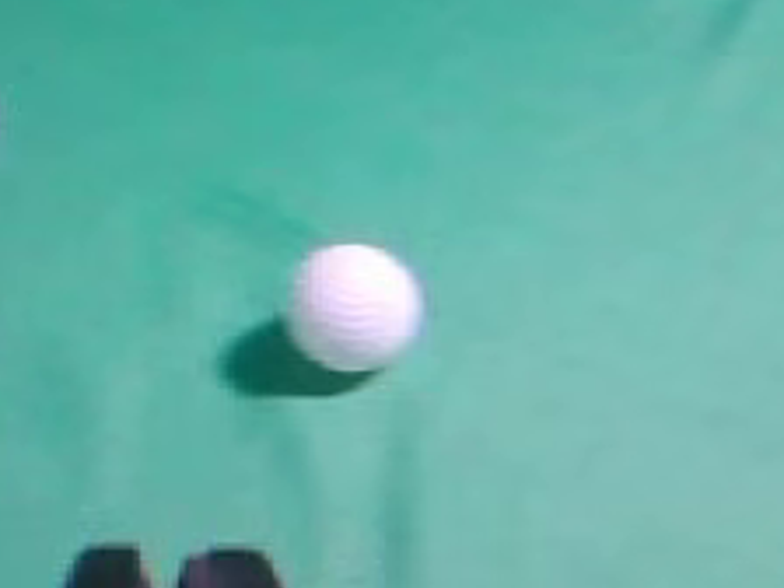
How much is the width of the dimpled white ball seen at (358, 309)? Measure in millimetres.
The breadth of the dimpled white ball seen at (358, 309) is about 41 millimetres.

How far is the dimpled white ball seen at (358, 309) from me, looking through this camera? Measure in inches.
The camera is separated from the dimpled white ball seen at (358, 309) by 21 inches.

